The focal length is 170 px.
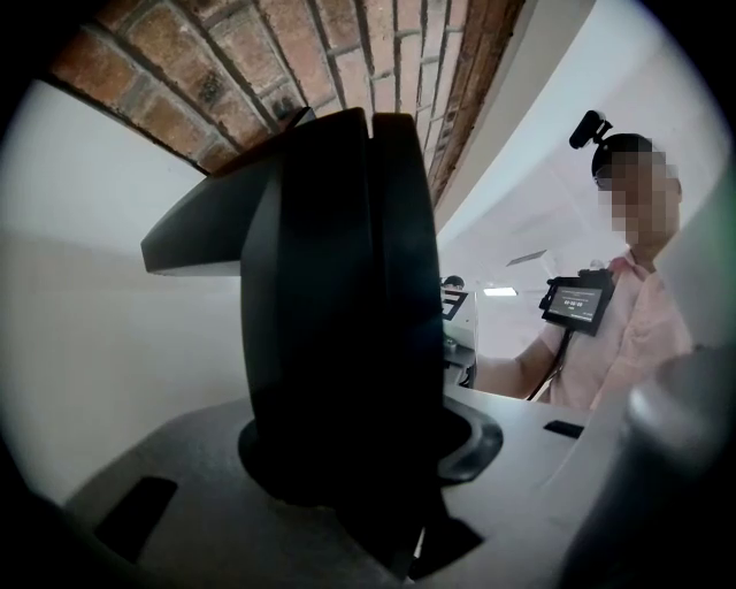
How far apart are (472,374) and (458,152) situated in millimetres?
803

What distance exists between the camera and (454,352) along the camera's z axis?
0.174m

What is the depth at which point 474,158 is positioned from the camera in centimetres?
48.6

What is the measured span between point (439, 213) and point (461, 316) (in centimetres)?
103.3

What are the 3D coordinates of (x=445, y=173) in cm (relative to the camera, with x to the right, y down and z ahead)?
(34.9, -56.2, 66.6)

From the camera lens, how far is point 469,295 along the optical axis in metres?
0.198

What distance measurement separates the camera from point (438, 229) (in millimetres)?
1137

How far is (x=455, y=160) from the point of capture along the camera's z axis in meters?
0.598

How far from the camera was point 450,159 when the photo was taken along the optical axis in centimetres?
56.7

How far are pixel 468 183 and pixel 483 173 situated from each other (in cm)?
11.1

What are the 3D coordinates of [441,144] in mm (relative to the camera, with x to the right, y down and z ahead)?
(236, -500, 444)

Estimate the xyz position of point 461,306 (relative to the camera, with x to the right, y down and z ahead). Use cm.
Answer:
(10.8, 1.3, 19.0)

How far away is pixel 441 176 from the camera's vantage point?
67.6 cm

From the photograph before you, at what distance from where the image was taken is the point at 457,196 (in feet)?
2.400

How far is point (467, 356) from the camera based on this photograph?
0.544 feet

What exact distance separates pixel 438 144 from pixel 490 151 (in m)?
0.176
